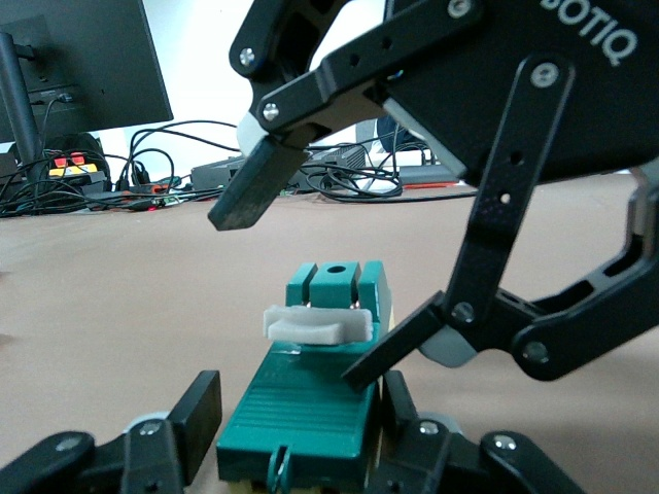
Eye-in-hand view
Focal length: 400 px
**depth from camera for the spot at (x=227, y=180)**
0.732 meters

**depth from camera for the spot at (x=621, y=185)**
0.485 meters

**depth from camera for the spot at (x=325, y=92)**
0.115 meters

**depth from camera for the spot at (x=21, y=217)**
0.744 meters

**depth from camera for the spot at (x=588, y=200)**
0.439 meters

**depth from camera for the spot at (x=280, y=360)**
0.150 meters

